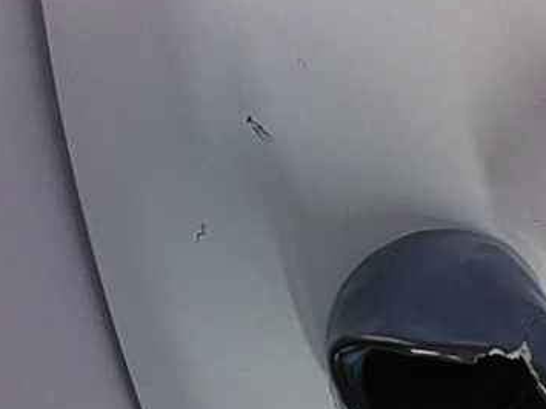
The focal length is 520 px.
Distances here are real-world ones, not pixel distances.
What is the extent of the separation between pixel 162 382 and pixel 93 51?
160 mm

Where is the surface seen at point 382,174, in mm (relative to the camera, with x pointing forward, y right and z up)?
(207, 44, 12)

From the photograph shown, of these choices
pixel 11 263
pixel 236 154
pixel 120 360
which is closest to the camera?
pixel 11 263

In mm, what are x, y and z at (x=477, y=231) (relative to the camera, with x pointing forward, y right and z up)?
(200, 82, -10)

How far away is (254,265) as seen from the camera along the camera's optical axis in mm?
221

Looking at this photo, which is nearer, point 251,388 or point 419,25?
point 419,25

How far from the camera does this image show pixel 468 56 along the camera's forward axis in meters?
0.20

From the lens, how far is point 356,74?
0.21 metres

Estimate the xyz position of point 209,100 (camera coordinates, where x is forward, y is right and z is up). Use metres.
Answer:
(0.222, -0.027, 0.045)

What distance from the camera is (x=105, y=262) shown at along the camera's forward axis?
0.776 feet

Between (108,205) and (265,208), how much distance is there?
0.07 meters

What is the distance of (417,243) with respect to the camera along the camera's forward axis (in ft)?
0.66

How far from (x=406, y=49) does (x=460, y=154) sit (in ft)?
0.16

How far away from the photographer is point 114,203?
0.768ft

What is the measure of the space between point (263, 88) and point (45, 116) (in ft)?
0.36

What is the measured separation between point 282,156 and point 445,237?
0.07 m

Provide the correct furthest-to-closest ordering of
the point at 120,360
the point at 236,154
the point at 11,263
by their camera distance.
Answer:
the point at 120,360 > the point at 236,154 > the point at 11,263

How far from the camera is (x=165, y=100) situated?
0.743 ft

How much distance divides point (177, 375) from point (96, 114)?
0.419ft

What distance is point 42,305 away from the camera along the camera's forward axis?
20.3 centimetres

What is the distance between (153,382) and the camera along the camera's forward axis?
234mm

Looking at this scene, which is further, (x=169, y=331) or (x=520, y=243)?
(x=169, y=331)
